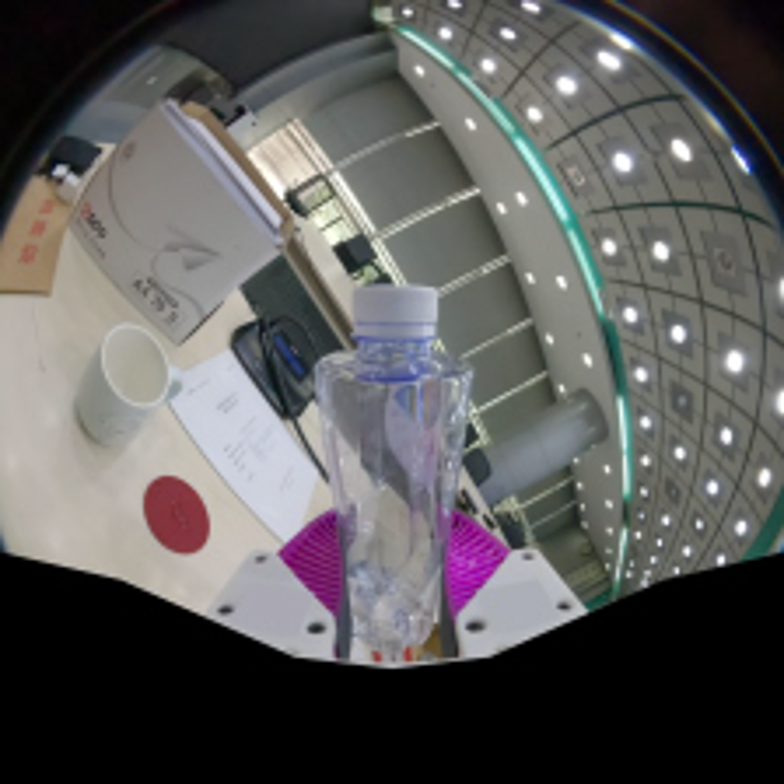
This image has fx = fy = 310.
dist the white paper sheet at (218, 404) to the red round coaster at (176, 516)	7.9in.
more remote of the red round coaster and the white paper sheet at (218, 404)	The white paper sheet.
